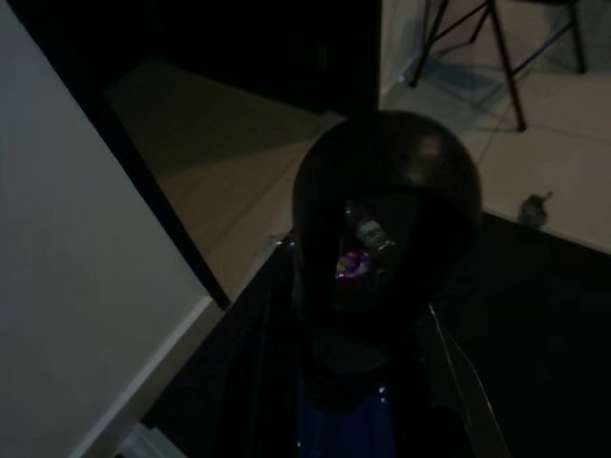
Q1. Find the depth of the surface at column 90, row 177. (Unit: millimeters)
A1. It's 605 mm away.

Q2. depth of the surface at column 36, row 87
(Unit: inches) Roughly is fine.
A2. Around 19 in.

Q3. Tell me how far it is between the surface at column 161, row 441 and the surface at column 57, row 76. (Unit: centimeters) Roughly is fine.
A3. They're about 80 cm apart.

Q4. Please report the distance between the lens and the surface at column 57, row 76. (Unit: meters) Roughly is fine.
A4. Somewhere near 0.51 m.

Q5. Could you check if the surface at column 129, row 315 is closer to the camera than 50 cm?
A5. No

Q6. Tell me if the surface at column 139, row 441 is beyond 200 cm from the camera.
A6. No

